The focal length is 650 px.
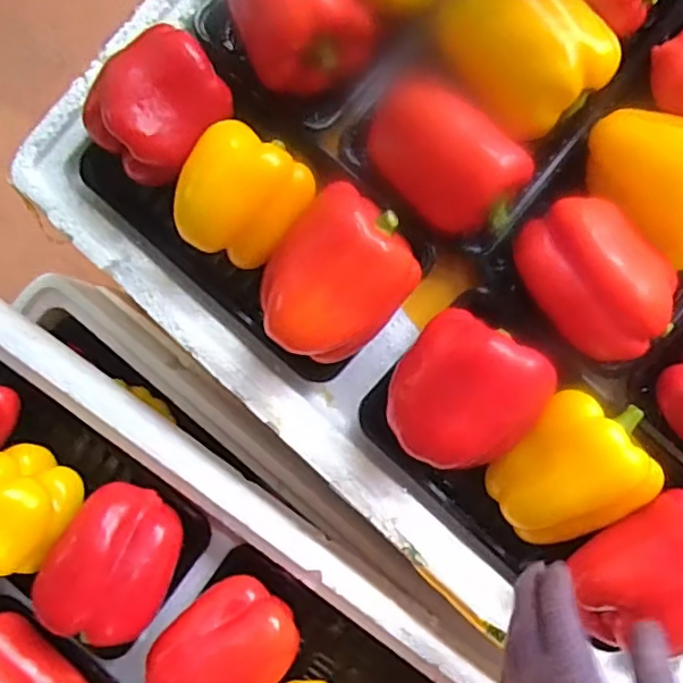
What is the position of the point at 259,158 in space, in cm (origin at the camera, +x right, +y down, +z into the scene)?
(-5.3, -11.8, 42.1)

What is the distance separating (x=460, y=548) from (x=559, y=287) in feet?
0.62

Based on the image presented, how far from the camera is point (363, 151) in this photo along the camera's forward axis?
1.525 feet

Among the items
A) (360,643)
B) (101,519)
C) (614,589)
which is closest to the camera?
(614,589)

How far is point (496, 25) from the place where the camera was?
41.3 cm

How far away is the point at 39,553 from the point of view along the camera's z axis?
459mm

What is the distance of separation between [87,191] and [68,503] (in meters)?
0.23

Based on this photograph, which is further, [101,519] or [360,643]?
[360,643]

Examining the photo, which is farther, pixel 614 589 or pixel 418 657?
pixel 418 657

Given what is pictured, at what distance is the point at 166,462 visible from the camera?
1.543 feet

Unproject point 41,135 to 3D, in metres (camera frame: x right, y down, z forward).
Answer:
(-0.218, -0.150, 0.476)

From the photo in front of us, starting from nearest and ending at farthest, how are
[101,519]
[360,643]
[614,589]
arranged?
[614,589], [101,519], [360,643]

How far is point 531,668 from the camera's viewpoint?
343mm

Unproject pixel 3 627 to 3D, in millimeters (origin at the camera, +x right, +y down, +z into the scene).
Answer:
(-242, 205, 469)

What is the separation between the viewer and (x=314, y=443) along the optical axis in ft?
1.50

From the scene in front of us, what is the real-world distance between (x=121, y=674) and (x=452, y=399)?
0.34m

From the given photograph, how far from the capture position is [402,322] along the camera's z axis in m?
0.48

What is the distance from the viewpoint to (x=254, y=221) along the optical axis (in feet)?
1.42

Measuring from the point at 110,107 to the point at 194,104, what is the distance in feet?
0.17

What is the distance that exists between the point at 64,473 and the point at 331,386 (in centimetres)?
20.9

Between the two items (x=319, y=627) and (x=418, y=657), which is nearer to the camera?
(x=418, y=657)

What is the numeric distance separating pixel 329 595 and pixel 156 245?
0.920 ft

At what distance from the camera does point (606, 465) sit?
0.39 m
